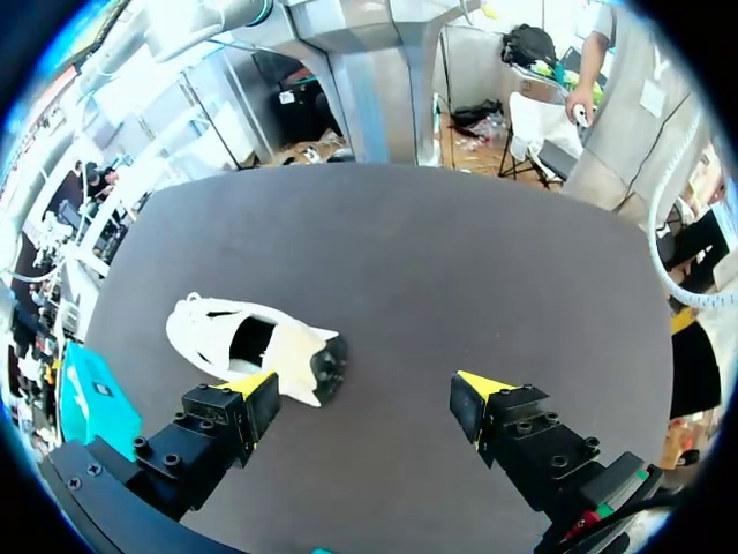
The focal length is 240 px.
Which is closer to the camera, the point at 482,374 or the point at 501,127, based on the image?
the point at 482,374

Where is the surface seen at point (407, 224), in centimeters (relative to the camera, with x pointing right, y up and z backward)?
(6.3, 8.9, -36.4)

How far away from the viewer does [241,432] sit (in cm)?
6.9

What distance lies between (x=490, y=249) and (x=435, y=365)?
18.5cm

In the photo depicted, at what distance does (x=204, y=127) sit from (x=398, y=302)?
3.121 metres

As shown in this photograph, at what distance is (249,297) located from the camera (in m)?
0.351

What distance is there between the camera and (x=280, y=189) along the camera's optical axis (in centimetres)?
46.1

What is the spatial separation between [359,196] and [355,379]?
297 mm

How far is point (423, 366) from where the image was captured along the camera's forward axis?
26.6cm

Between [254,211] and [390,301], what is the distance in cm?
33.6

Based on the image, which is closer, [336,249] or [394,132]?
[336,249]

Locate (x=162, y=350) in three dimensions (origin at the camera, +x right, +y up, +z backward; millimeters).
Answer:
(-396, -130, -335)

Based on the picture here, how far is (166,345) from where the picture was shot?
33.7 cm

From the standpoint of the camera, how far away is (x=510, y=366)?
0.245 meters

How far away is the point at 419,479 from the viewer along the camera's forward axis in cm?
20.4

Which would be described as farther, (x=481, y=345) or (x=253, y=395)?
(x=481, y=345)

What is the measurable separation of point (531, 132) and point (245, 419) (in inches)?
62.84

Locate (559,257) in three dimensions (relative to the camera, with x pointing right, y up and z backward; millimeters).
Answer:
(304, 39, -295)

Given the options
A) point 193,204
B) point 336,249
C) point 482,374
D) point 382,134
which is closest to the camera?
point 482,374

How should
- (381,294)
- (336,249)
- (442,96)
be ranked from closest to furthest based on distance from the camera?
(381,294) < (336,249) < (442,96)

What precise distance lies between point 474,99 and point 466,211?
6.893 ft

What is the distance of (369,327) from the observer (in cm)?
29.9

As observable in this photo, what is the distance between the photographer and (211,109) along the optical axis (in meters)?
1.681
